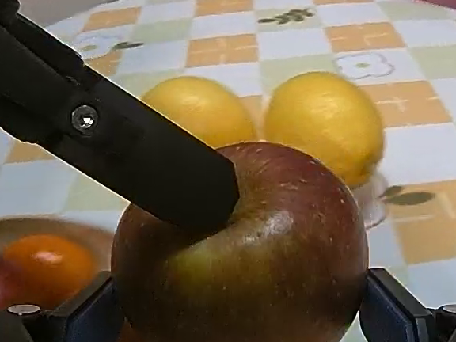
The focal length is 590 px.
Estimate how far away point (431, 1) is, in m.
0.910
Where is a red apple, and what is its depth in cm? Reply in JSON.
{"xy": [262, 298], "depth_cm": 11.6}
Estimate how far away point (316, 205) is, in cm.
12.3
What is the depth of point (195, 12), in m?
0.541
